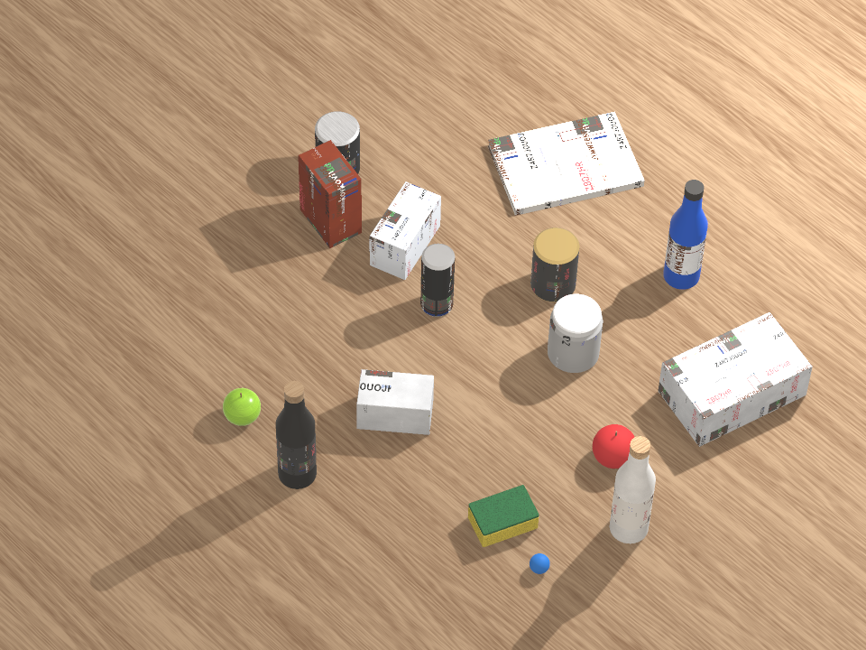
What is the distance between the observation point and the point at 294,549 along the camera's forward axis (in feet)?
14.200

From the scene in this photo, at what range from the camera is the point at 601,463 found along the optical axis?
440.1cm

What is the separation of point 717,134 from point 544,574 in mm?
923

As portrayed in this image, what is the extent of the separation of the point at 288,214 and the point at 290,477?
0.538m

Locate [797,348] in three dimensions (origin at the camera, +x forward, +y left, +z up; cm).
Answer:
(446.5, -57.5, -3.6)

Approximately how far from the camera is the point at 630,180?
4738mm

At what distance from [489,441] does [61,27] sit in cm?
112.5

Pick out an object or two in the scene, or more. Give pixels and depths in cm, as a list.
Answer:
- can (554, 264): 452.1 cm
- bottle (633, 495): 423.2 cm

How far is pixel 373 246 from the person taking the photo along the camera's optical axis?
15.091ft

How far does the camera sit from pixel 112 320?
4.572m

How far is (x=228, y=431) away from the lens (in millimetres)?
4451

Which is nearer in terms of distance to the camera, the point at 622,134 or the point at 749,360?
the point at 749,360

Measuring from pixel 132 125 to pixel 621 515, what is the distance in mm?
1139

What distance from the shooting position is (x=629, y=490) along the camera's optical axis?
166.51 inches

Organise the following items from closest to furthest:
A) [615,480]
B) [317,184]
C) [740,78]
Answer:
[615,480] → [317,184] → [740,78]

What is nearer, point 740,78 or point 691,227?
point 691,227

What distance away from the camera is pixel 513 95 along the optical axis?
486.3cm

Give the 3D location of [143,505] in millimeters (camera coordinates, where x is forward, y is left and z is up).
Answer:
(4370, 446, -277)
